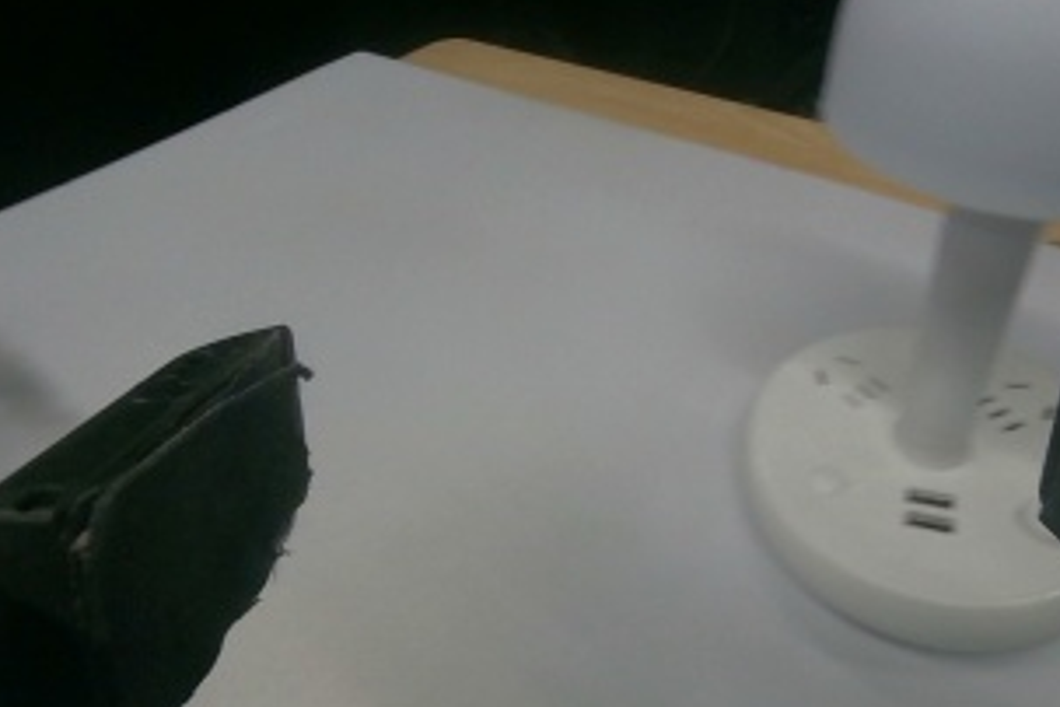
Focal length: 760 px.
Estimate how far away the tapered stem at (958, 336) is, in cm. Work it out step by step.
Actual size ≈ 1.9 cm
Edge pixels: (926, 326), (996, 348)
Size in the image = √((996 − 926)² + (348 − 326)²) = 73 px
Depth = focal length × actual size ÷ size in the image = 760 × 1.9 ÷ 73 = 19.8 cm
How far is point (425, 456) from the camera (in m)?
0.30
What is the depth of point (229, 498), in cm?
7.2
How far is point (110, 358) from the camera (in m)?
0.36
